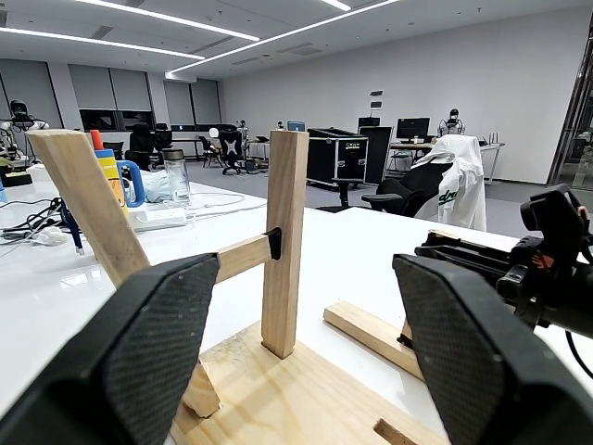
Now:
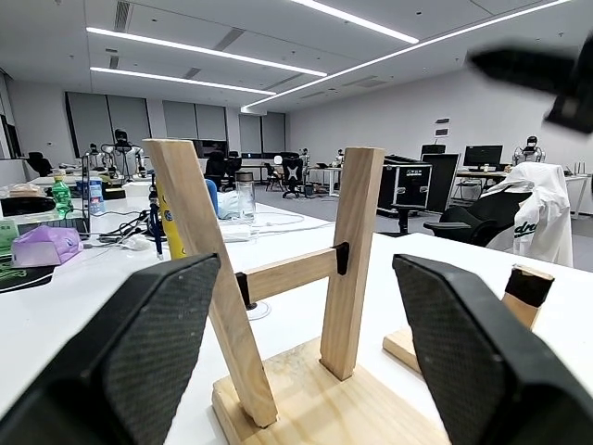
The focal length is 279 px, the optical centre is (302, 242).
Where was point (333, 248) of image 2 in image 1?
[265, 235]
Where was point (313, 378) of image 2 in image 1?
[255, 361]
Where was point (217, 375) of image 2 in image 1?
hidden
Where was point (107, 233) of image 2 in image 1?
[13, 227]
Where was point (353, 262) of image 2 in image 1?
[286, 248]
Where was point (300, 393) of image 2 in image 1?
[242, 378]
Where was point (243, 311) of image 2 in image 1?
hidden
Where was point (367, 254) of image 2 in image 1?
[299, 240]
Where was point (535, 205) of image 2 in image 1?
[455, 174]
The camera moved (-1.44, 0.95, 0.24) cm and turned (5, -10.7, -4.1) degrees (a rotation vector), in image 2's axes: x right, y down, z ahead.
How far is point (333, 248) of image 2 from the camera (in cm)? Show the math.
Match in image 1: (265, 235)
Lens distortion: small
Corrected for the turn = (265, 235) rotated by (-5, 10.7, 4.1) degrees = (317, 259)
Parallax in x = 317 - 333 = -16 px
Pixels from centre = 317 - 302 = 15 px
Depth = (focal length * move right - pixels from centre * move ahead) / parallax = (279 * (-1.44) - 15 * 0.24) / (-16) = (-401.76 - 3.6) / (-16) = -405.36 / (-16) = 25.3 cm
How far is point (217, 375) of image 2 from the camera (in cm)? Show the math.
Match in image 1: hidden, so can't triangulate
Estimated depth ~ 30.0 cm
